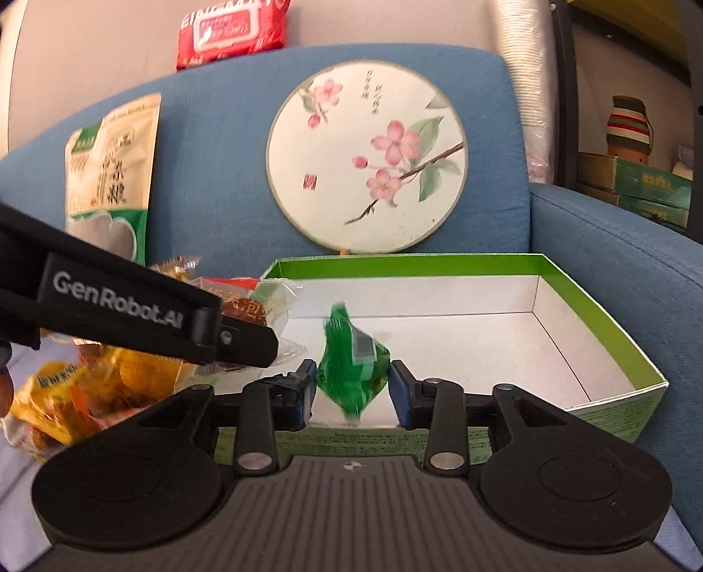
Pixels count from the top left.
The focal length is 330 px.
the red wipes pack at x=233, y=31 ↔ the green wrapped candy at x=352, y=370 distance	45.5 cm
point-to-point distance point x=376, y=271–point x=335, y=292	4.7 cm
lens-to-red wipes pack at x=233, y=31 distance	32.0 cm
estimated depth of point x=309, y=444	13.7 cm
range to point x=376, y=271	31.9 cm
